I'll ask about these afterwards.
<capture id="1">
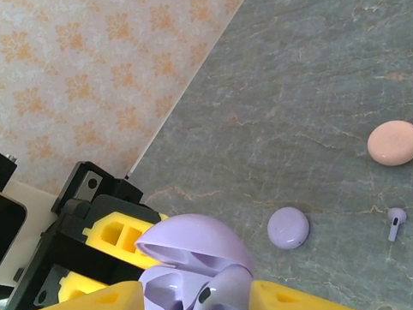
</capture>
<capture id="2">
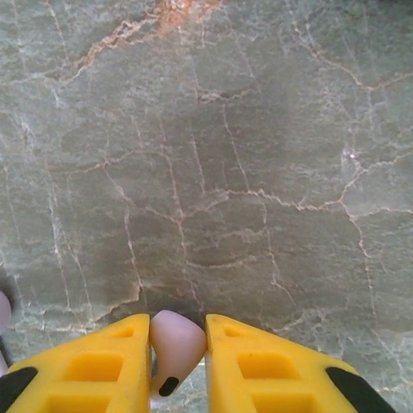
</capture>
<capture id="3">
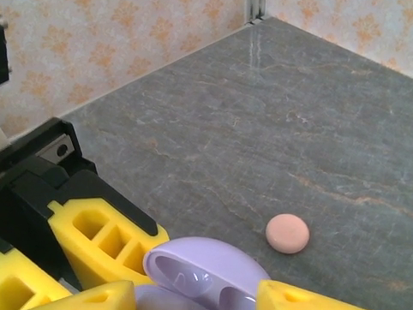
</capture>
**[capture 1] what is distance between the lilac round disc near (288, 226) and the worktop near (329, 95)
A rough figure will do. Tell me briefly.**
Roughly 19 cm in a straight line.

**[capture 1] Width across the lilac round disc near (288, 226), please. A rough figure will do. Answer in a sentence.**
I'd estimate 5 cm.

